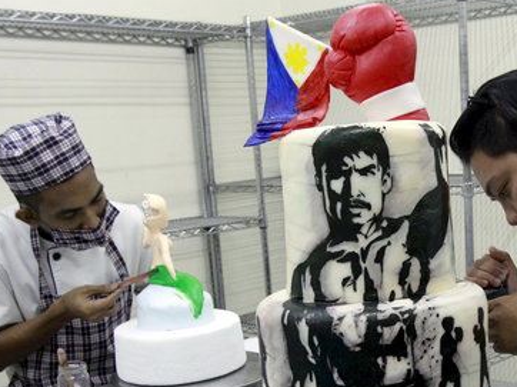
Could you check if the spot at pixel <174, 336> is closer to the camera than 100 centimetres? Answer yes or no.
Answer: no
